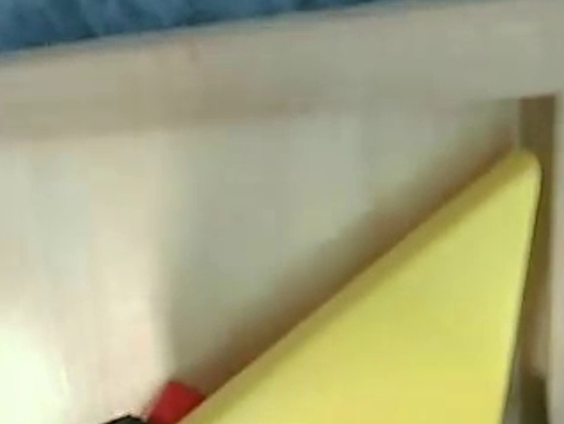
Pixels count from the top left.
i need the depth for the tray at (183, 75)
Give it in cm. 8.9 cm or so.
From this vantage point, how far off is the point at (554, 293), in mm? The depth is 88 mm.
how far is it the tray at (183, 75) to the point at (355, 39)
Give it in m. roughly 0.019 m
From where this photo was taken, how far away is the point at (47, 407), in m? 0.125 m from the camera.
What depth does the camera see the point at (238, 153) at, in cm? Close to 9.7 cm.
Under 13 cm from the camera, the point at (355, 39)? yes
